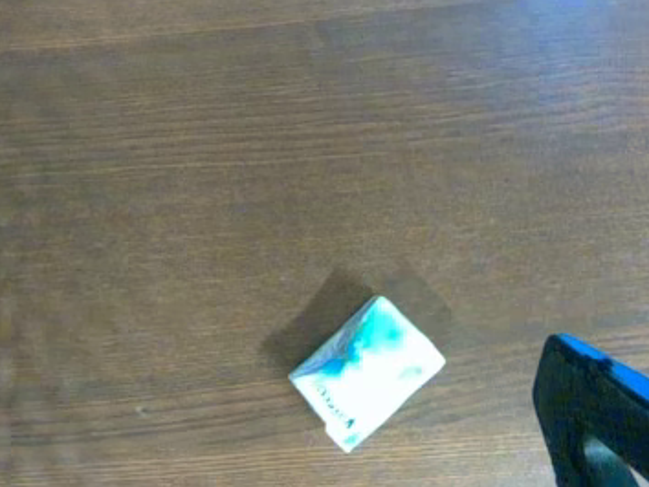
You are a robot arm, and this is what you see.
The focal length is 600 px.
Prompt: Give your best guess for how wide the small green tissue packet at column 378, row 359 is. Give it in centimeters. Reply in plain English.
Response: The real width of the small green tissue packet at column 378, row 359 is roughly 7.3 centimeters.

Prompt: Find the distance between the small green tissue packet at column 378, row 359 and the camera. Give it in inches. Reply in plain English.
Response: The camera sees the small green tissue packet at column 378, row 359 at a depth of 13.2 inches.

